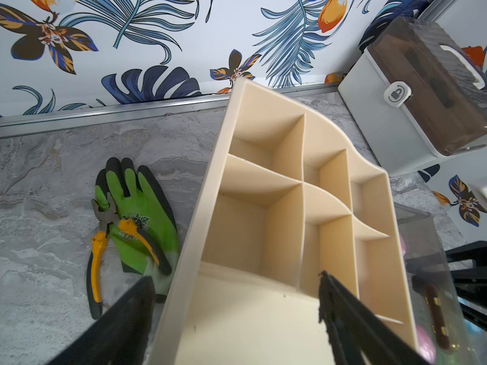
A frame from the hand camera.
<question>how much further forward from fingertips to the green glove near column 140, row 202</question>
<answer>About 22.1cm</answer>
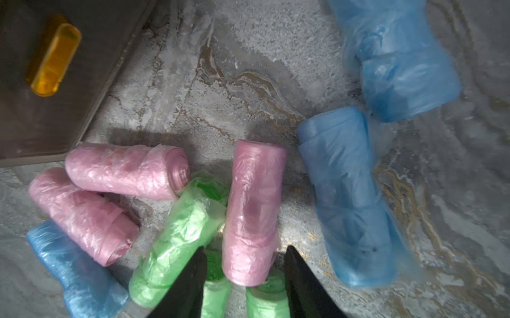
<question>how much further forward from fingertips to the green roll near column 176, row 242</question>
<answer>About 3.0cm</answer>
